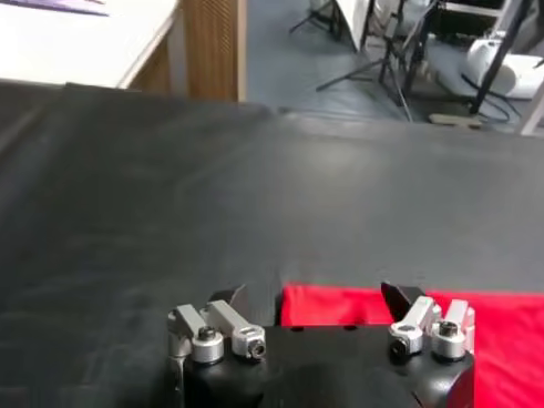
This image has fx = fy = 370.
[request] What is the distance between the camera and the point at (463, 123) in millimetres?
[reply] 2033 millimeters
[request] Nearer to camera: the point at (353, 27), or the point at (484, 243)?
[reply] the point at (484, 243)
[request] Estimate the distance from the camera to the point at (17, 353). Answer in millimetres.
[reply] 197 millimeters
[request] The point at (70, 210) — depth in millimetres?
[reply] 273 millimeters
